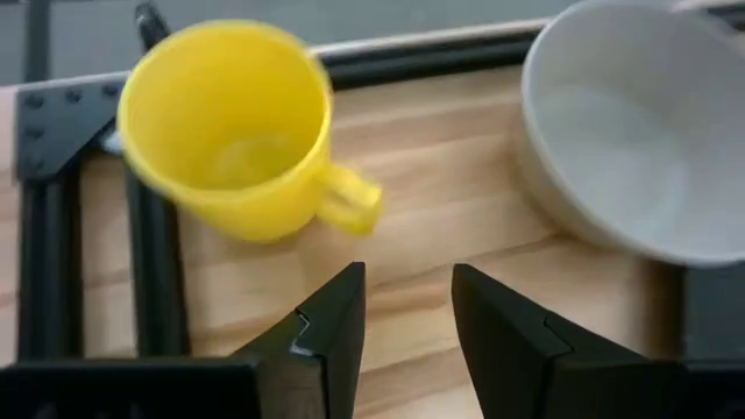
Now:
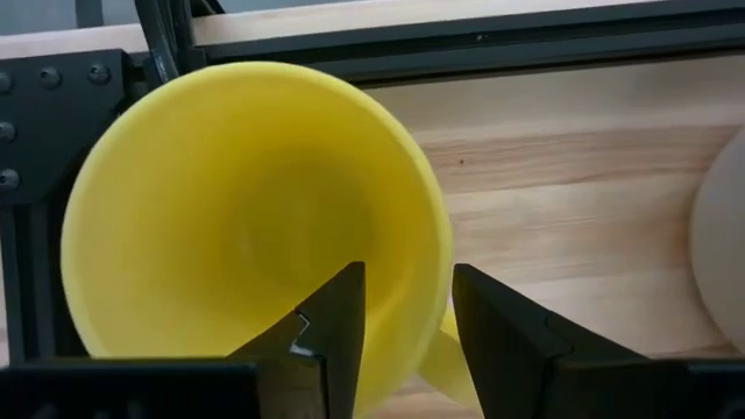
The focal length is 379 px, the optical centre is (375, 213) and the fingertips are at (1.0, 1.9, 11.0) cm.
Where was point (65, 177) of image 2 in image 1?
[76, 160]
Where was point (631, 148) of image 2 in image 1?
[469, 120]
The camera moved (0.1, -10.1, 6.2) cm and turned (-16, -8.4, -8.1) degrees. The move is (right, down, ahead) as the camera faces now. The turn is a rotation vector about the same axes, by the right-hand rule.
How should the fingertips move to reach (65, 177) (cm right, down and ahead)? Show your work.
Match in image 1: (76, 160)
Lens distortion: small
Without the rotation = (76, 160) rotated by (16, 8.4, 8.1) degrees = (152, 17)
Shift in y = 17 - 177 = -160 px
Pixels from centre = 17 - 213 = -196 px
Depth = (focal length * move down - pixels from centre * move ahead) / shift = (379 * (-10.1) - (-196) * 6.2) / (-160) = (-3827.9 - (-1215.2)) / (-160) = -2612.7 / (-160) = 16.3 cm
Right of the camera: about -13.5 cm
Down from the camera: about -1.6 cm
Offset = (right, down, depth) - fingertips = (-13.5, -1.6, 16.3) - (1.0, 1.9, 11.0) = (-14.5, -3.5, 5.3) cm
Would the fingertips close on that exact spot? no
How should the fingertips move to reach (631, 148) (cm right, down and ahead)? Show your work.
Match in image 1: (469, 120)
Lens distortion: small
Without the rotation = (469, 120) rotated by (16, 8.4, 8.1) degrees = (569, 9)
Shift in y = 9 - 148 = -139 px
Pixels from centre = 9 - 213 = -204 px
Depth = (focal length * move down - pixels from centre * move ahead) / shift = (379 * (-10.1) - (-204) * 6.2) / (-139) = (-3827.9 - (-1264.8)) / (-139) = -2563.1 / (-139) = 18.4 cm
Right of the camera: about 12.6 cm
Down from the camera: about -3.2 cm
Offset = (right, down, depth) - fingertips = (12.6, -3.2, 18.4) - (1.0, 1.9, 11.0) = (11.6, -5.1, 7.4) cm
Would the fingertips close on that exact spot? no
